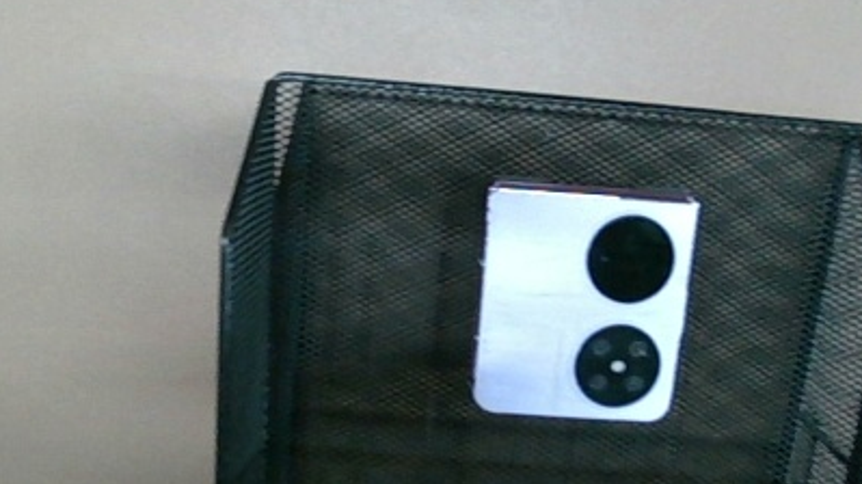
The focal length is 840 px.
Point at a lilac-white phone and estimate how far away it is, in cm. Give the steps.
Location: (582, 299)
Opposite edges: (573, 421), (594, 190)
Span in pixels = sqrt((594 - 573)^2 + (421 - 190)^2) = 232 px
Actual span ≈ 8.6 cm
Distance from the camera = focal length * actual span / span in pixels = 840 * 8.6 / 232 = 31.1 cm
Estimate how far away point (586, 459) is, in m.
0.402
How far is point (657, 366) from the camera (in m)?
0.307
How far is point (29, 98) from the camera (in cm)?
36.8
